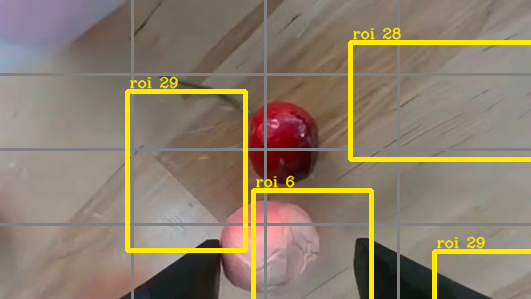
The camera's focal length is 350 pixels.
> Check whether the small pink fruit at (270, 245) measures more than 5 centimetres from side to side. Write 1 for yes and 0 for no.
0
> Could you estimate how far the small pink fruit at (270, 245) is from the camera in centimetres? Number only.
9
